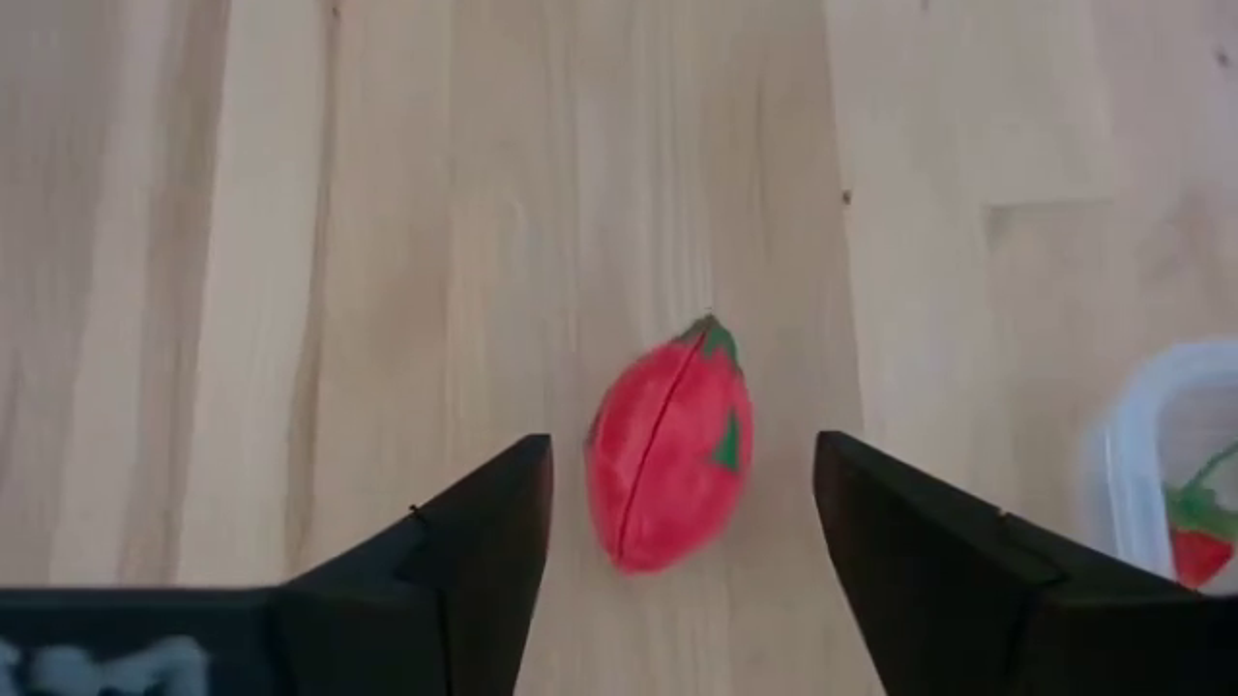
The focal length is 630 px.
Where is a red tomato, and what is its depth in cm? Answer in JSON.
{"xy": [670, 453], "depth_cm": 16.6}
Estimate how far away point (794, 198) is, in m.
0.219
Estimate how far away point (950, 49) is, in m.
0.224
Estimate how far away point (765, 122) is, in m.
0.225
